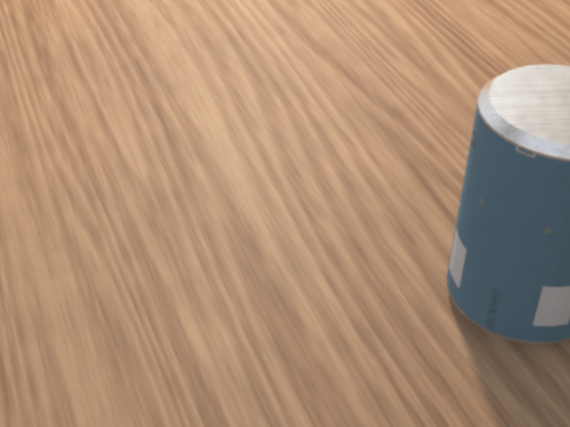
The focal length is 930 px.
Input: Estimate depth: the can at (x=546, y=200).
Output: Somewhere near 37.5cm.
Input: Can you tell how much farther the camera is from pixel (x=350, y=220) than from pixel (x=429, y=392)?
Output: Approximately 9.4cm.
Input: distance camera pixel (x=205, y=304)
Output: 44.5cm, roughly.
Input: Taking depth into account, what's the distance between pixel (x=254, y=196) and the can at (x=546, y=200)?
Output: My estimate is 18.5cm.
